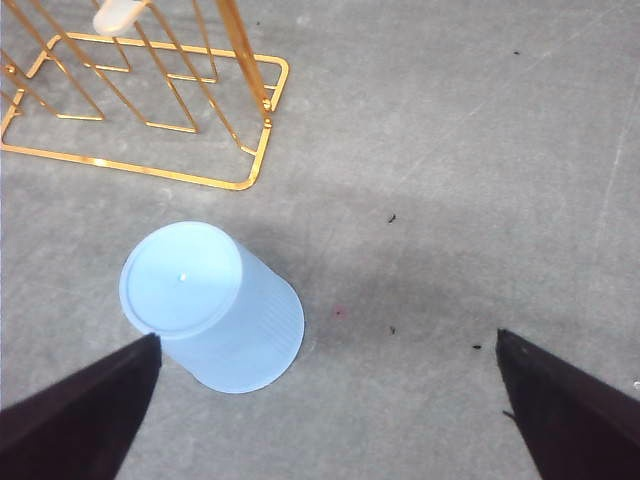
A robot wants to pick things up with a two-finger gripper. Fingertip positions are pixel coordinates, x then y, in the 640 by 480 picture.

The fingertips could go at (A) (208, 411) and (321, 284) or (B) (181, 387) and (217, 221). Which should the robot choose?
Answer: B

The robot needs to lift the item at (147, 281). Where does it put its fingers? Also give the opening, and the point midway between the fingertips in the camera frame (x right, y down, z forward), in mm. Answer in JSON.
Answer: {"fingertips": [[161, 370], [267, 245]], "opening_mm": 79, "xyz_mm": [-56, 33, 228]}

